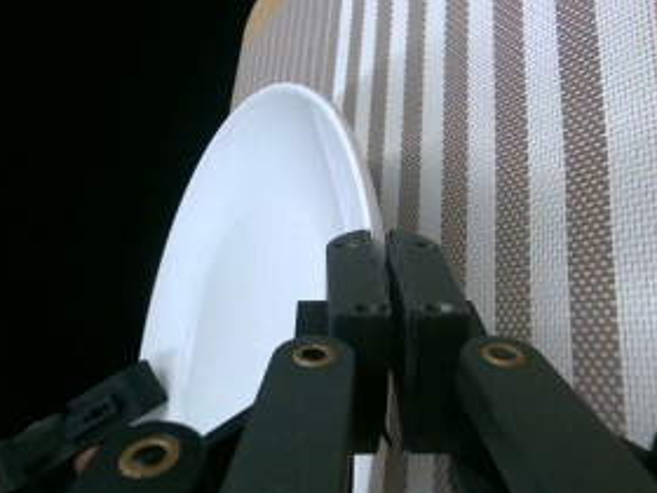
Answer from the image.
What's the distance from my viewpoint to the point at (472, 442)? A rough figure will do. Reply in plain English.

The camera sees the point at (472, 442) at a depth of 7 centimetres.

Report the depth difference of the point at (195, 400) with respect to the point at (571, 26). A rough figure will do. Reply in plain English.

The front-to-back separation from the point at (571, 26) back to the point at (195, 400) is 9 centimetres.

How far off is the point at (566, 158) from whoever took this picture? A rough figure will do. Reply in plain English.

The point at (566, 158) sits 13 centimetres from the camera.

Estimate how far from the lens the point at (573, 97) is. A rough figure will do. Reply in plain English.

The estimated depth of the point at (573, 97) from the camera is 13 centimetres.

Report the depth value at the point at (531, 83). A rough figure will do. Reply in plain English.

In this image, the depth of the point at (531, 83) is roughly 15 centimetres.

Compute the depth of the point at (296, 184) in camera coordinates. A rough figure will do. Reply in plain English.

The point at (296, 184) has a depth from the camera of 18 centimetres.

